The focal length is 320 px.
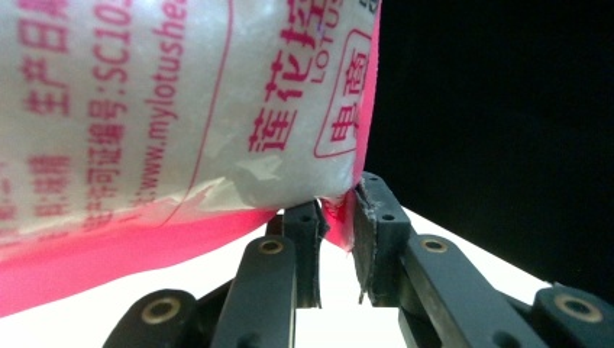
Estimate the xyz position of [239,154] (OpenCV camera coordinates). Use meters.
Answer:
(-0.014, -0.004, 0.066)

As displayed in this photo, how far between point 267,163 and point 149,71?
3.1 cm

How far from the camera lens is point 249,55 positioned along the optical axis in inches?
2.10

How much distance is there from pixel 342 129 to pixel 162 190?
0.04 m

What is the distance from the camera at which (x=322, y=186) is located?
0.275 ft

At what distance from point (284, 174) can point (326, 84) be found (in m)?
0.02

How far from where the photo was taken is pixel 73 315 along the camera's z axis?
0.15 m

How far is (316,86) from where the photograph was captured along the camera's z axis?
0.214ft

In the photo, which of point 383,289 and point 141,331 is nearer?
point 141,331

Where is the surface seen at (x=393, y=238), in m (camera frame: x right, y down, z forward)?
(0.021, 0.016, 0.076)

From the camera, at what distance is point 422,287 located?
2.51 inches

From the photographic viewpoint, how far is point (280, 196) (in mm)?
80

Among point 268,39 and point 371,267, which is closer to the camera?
point 268,39

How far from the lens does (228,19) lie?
0.05 m

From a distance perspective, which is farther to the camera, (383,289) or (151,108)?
(383,289)

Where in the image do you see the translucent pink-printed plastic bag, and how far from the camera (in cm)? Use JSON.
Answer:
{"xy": [181, 109], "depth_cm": 5.3}

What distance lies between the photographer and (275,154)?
0.07 m
